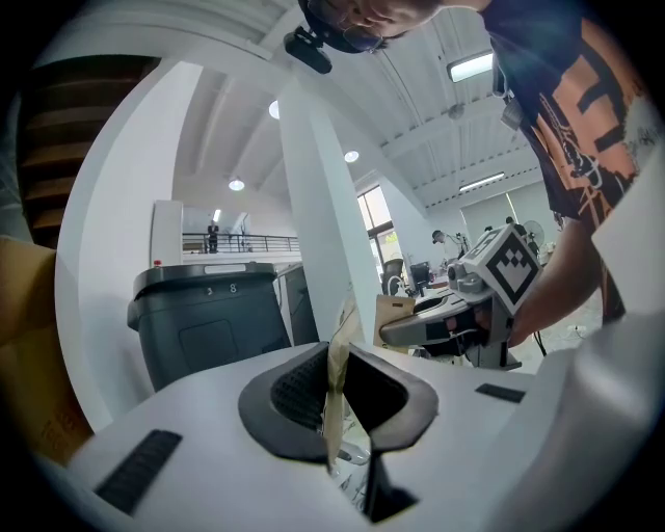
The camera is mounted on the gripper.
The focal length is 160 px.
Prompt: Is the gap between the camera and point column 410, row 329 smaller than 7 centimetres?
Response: No

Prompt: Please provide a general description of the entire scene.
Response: The photo is a wide fisheye view of a bright indoor space with white walls, pillars and a high ceiling. A person in a dark shirt with an orange graphic leans in from the upper right and holds a device bearing a black-and-white square marker. Dark gripper jaws are in the foreground with a thin tan item between them, and a large dark bin stands to the left.

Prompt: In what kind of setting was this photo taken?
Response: A bright, high-ceilinged indoor workspace

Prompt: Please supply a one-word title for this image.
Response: Workspace

